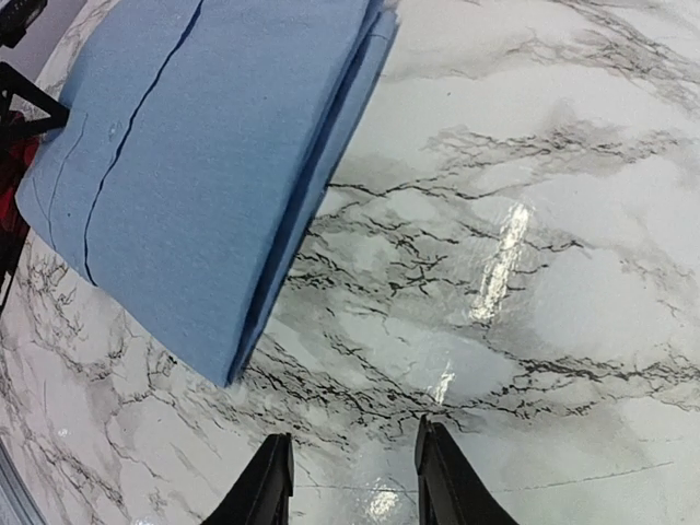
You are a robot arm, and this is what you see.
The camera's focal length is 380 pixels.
Estimate how far from the lens the blue shirt seen at (208, 164) is.
[1] 0.356 m
[2] 0.179 m
[3] 0.706 m

[2] 0.179 m

Check whether the surface at (311, 166) lies at a greater depth than the surface at (662, 329).
[1] Yes
[2] No

[1] Yes

What distance is the surface at (364, 358) from the camera at?
[1] 0.252 m
[2] 0.150 m
[3] 0.424 m

[2] 0.150 m

How much distance lies between the surface at (662, 329) and the blue shirt seen at (208, 164), point to point?
[1] 0.220 m
[2] 0.429 m
[3] 1.633 m
[4] 0.837 m

[1] 0.220 m

dist the surface at (464, 339) to the surface at (220, 334)?
[1] 0.193 m
[2] 0.615 m
[3] 0.345 m
[4] 0.108 m

[4] 0.108 m

Please report the distance between the lens and the surface at (230, 230).
[1] 0.170 m
[2] 0.058 m
[3] 0.100 m

[1] 0.170 m

how far away is the surface at (464, 339) from the camera in this shot
[1] 0.074 m
[2] 0.021 m
[3] 0.040 m
[4] 0.138 m

[4] 0.138 m

In the actual world, the surface at (311, 166) is how far from the surface at (230, 230)?
[1] 0.076 m
[2] 0.048 m

[2] 0.048 m

